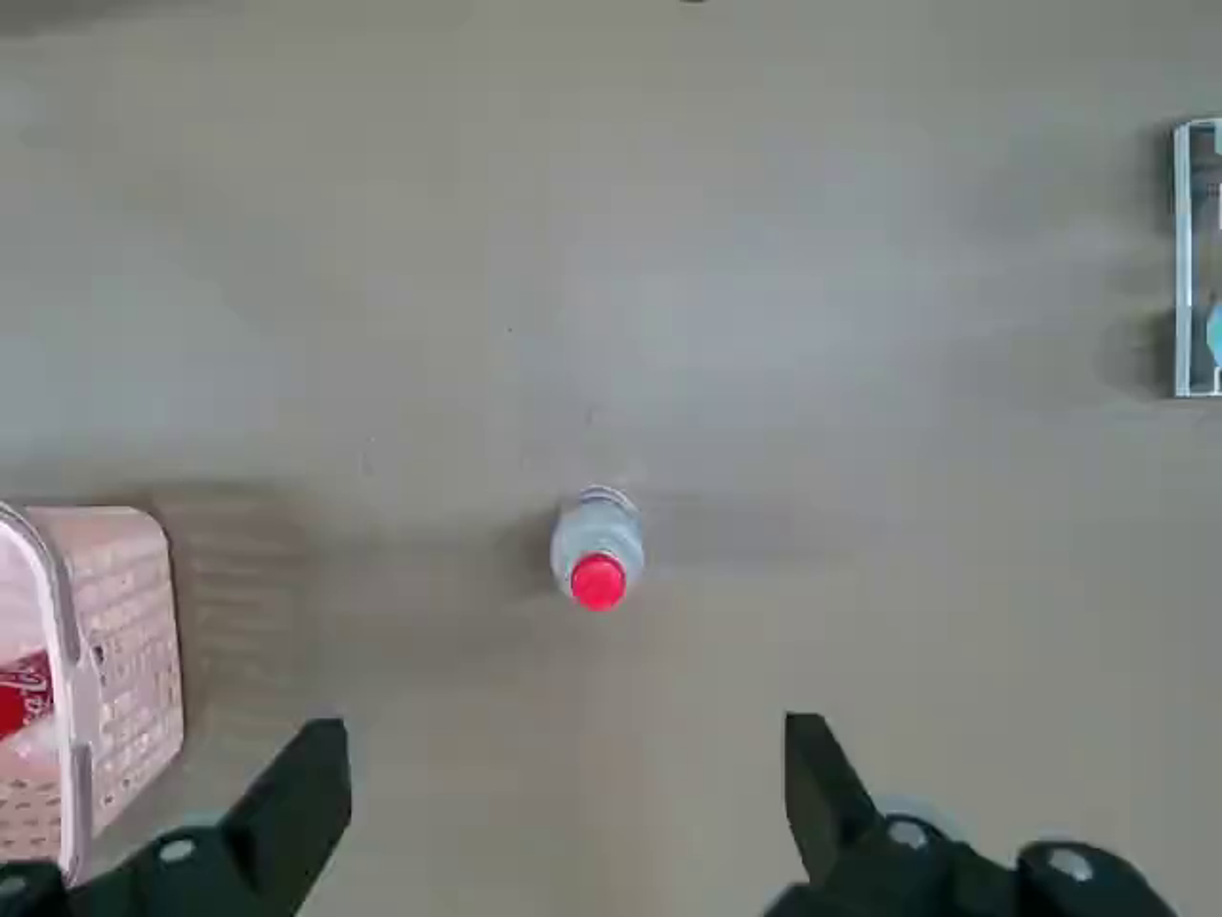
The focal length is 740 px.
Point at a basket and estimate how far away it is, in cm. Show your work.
Position in the image: (86, 591)
Endpoints: (91, 509), (91, 843)
Size in pixels = 843 - 509 = 334 px
True size ≈ 23.5 cm
Depth = focal length × true size / size in pixels = 740 × 23.5 / 334 = 52.1 cm
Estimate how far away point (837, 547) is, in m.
0.642
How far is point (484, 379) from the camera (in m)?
0.631
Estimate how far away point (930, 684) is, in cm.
65.1
